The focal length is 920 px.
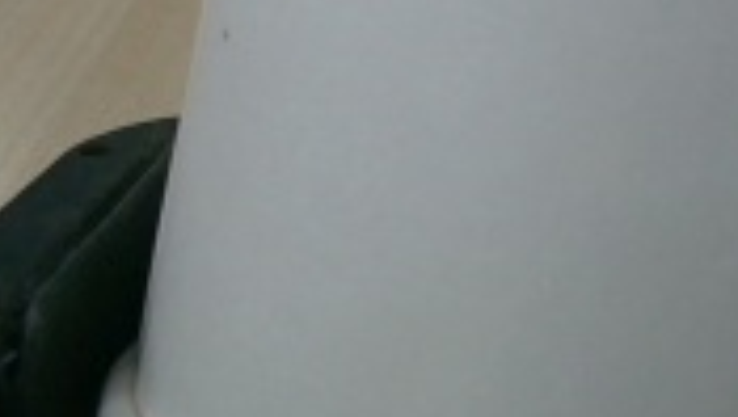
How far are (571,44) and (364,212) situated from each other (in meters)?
0.016

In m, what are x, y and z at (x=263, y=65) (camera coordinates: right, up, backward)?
(-0.007, 0.010, -0.062)

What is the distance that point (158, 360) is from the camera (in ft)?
0.240

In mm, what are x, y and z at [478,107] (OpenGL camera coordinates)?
(6, 6, -53)

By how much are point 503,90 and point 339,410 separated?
0.074ft

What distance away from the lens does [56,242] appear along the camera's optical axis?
0.075 meters

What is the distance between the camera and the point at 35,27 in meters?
0.221

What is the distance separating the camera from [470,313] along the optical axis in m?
0.055

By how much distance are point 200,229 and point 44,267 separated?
13 millimetres

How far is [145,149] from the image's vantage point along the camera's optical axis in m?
0.088

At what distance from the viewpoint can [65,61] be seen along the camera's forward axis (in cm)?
21.2

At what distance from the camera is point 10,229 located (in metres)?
0.077

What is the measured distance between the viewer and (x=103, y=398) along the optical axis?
0.259 feet

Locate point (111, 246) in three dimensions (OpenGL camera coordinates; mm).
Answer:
(-21, -3, -79)

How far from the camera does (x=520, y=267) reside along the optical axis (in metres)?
0.053
